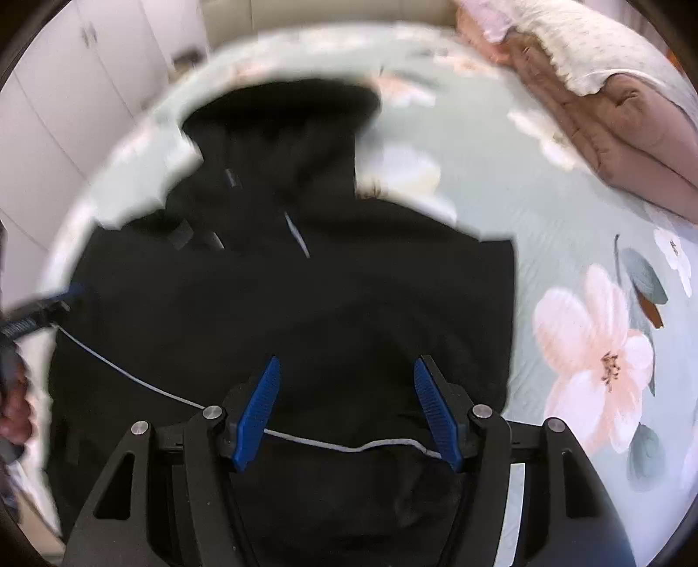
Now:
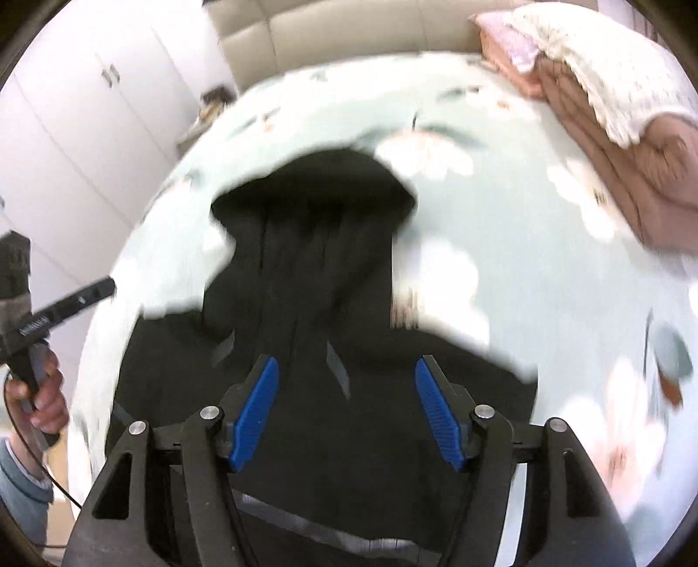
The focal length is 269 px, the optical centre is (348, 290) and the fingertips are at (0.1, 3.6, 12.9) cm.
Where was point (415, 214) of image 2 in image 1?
[378, 118]
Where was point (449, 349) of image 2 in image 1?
[417, 218]
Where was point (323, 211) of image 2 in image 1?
[287, 118]
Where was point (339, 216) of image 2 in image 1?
[303, 122]
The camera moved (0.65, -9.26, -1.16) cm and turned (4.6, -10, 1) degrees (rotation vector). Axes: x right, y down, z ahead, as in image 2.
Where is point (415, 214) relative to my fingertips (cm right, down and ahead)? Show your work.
In image 1: (378, 118)
Lens distortion: too large to triangulate
Depth by eye ≈ 31.2 cm
Right of the camera ≈ 8.2 cm
Down from the camera ≈ -9.2 cm
Offset = (right, down, depth) − fingertips = (8.2, -9.2, 31.2) − (0.1, 3.6, 12.9) = (8.1, -12.8, 18.3) cm
Between the fingers? no
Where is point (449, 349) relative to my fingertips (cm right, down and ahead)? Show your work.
In image 1: (417, 218)
Lens distortion: small
With the camera's turn undone = (417, 218) rotated by (-4.6, 10, -1) degrees = (467, 235)
Disparity in y = 235 − 349 = -114 px
Pixels from centre = 235 − 290 = -55 px
Depth = (focal length × move down − pixels from centre × move ahead) / disparity = (269 × (-9.26) − (-55) × (-1.16)) / (-114) = (-2490.94 − 63.8) / (-114) = -2554.74 / (-114) = 22.4 cm
Right of the camera ≈ 9.0 cm
Down from the camera ≈ 5.3 cm
Offset = (right, down, depth) − fingertips = (9.0, 5.3, 22.4) − (0.1, 3.6, 12.9) = (8.9, 1.7, 9.5) cm
Between the fingers? no
